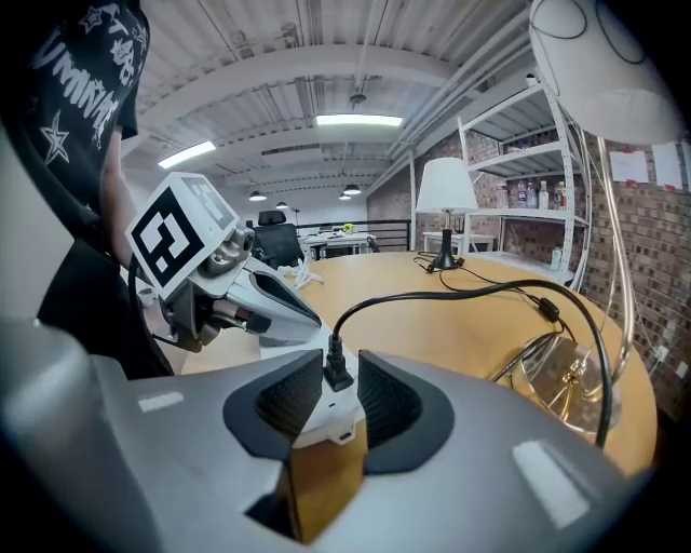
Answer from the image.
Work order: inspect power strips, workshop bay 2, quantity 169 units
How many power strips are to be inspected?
169 units

At what distance from the camera does the black plug seen at x=337, y=375 appear (m)? A rough figure will do.
0.1m

Under 0.06m from the camera, pixel x=472, y=367? Reply YES or NO.
NO

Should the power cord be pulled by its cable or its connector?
connector

How far back from the lens is pixel x=387, y=132 (m)? A rough figure will do.
2.3m

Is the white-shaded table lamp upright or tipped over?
upright

Estimate the camera's range to pixel x=313, y=210. I need it in m. A rough figure will do.
4.8m

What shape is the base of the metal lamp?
round and flat

